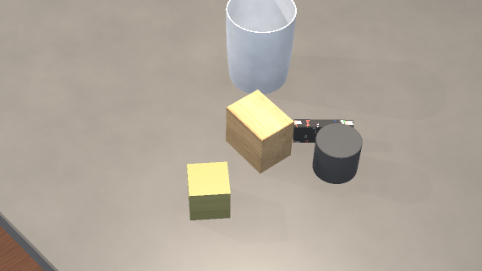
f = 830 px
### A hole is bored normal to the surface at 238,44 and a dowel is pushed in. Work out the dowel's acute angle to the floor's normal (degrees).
about 89 deg

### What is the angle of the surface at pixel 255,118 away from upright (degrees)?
about 90 deg

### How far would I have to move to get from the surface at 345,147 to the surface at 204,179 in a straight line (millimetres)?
about 141 mm

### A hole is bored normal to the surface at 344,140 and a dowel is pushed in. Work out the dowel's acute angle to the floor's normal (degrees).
about 0 deg

